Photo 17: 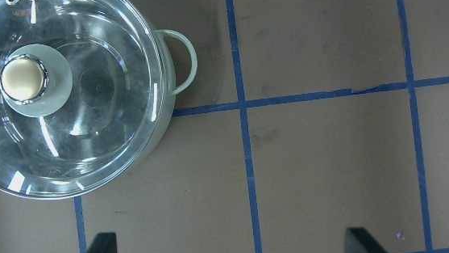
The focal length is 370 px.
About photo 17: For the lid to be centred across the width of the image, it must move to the right.
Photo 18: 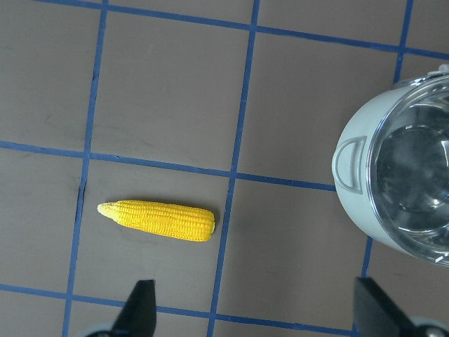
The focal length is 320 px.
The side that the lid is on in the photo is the right.
